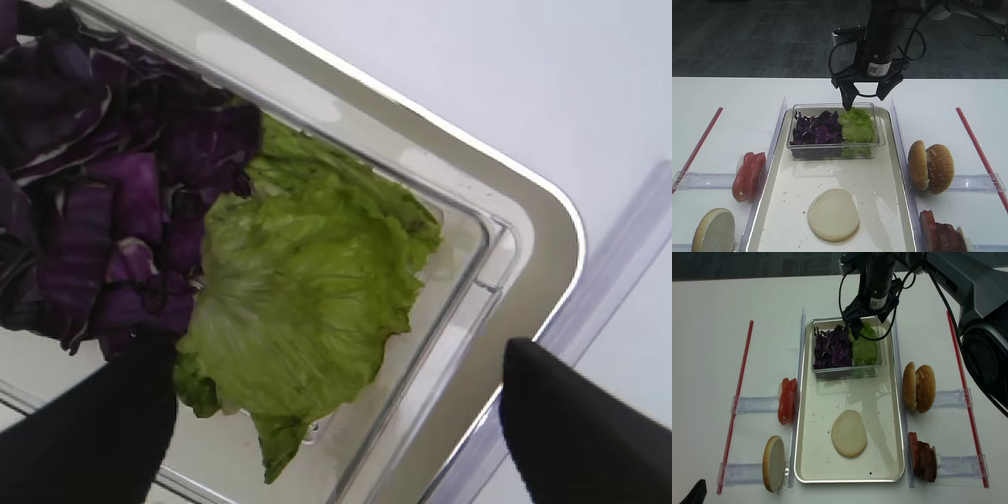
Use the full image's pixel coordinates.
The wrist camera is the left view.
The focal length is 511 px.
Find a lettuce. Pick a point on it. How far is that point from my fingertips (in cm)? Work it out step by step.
Where the fingertips would meet: at (337, 377), depth ≈ 11.9 cm
Lettuce: at (306, 304), depth ≈ 18.3 cm
Ahead = object depth - fingertip depth = 18.3 - 11.9 = 6.4 cm
Right of the fingertips ≈ -1.2 cm
Down from the fingertips ≈ -0.8 cm
Distance = sqrt(ahead^2 + right^2 + down^2) = sqrt(6.4^2 + (-1.2)^2 + (-0.8)^2) = 6.6 cm
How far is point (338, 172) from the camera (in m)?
0.182
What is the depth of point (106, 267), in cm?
19.5
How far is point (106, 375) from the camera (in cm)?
9.6
